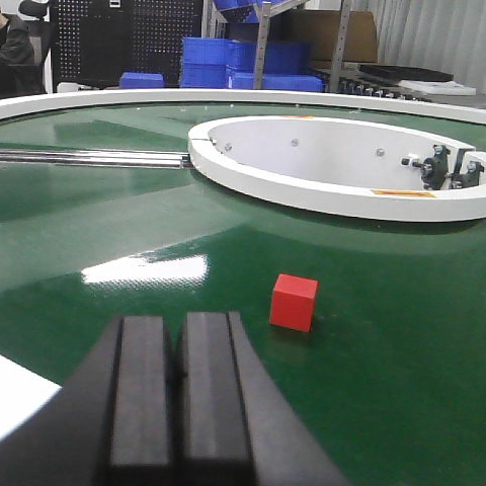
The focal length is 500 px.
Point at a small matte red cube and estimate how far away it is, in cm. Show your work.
Pixel: (294, 293)
Edge pixels: (288, 327), (297, 277)
Size in pixels = sqrt((297 - 288)**2 + (327 - 277)**2) = 51 px
Actual size ~ 4.7 cm
Distance = focal length * actual size / size in pixels = 500 * 4.7 / 51 = 46.1 cm
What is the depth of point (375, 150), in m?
1.20
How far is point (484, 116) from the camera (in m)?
1.50
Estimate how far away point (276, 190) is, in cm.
73.4
